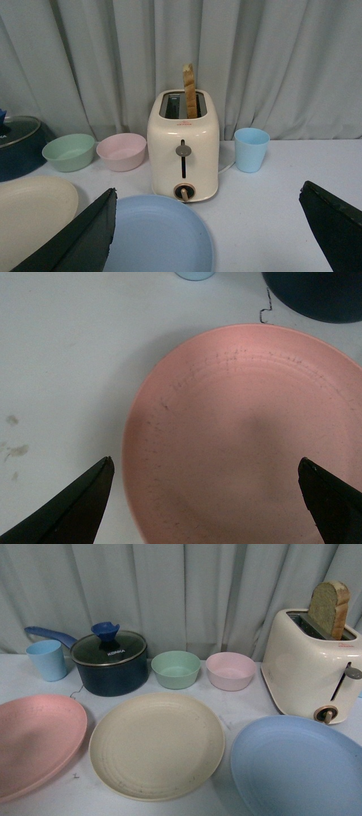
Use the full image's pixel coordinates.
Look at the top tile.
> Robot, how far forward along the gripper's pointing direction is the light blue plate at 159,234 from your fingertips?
~16.7 centimeters
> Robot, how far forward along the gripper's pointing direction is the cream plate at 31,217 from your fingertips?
~20.3 centimeters
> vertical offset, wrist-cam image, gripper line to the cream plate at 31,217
down by 25.8 centimeters
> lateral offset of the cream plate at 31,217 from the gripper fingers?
left by 28.2 centimeters
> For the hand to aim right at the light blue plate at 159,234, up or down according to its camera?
down
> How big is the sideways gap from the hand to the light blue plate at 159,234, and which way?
left by 4.5 centimeters
